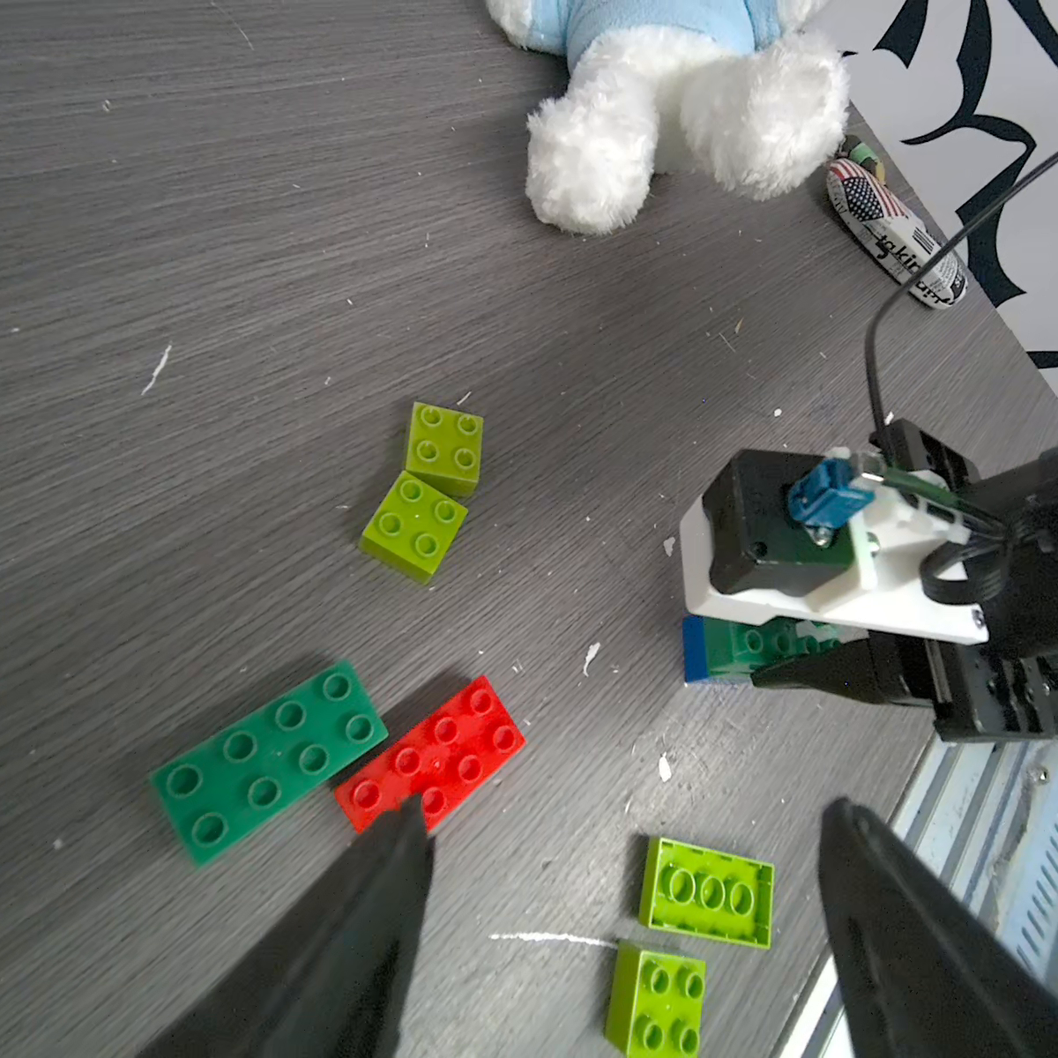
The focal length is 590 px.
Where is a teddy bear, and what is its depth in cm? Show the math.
Position in the image: (706, 85)
Opposite edges: (530, 117), (845, 117)
Span in pixels = 845 − 530 = 315 px
Actual span ≈ 15.9 cm
Depth = focal length × actual span / span in pixels = 590 × 15.9 / 315 = 29.8 cm
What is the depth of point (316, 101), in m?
0.312
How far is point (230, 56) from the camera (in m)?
0.298
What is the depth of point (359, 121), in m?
0.320
